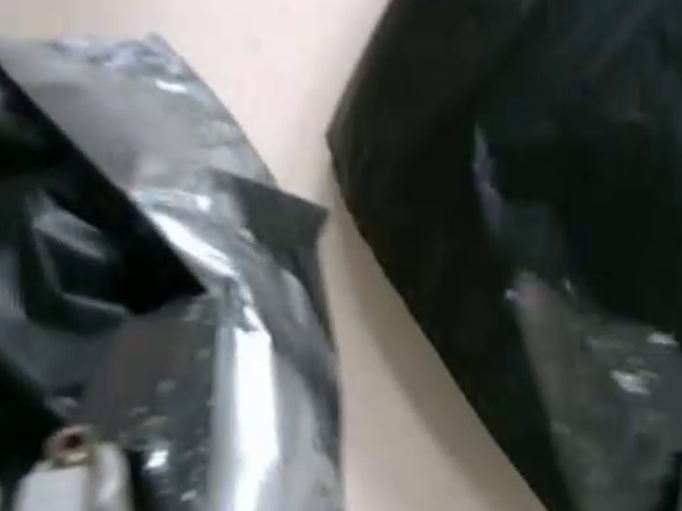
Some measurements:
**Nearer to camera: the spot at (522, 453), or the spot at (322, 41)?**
the spot at (522, 453)

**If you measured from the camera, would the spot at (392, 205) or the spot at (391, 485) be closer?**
the spot at (392, 205)

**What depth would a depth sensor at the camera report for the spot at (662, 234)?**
36.0 cm

